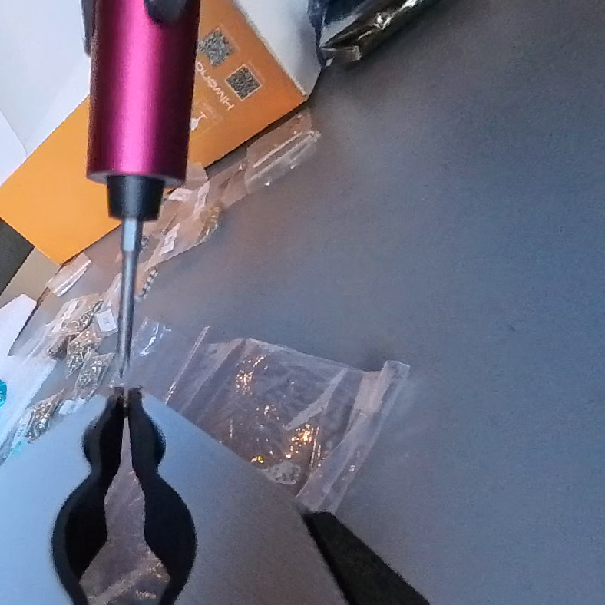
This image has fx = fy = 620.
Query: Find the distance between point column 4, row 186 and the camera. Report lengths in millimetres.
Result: Around 504mm.
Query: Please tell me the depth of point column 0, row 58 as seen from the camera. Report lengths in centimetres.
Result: Around 54.2cm.
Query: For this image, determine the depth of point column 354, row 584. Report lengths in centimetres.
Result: Around 8.1cm.
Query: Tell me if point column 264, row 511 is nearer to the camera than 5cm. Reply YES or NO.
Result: NO.
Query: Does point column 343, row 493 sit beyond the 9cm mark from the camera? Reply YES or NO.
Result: YES.
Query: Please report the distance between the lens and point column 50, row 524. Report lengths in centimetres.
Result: Around 8.1cm.
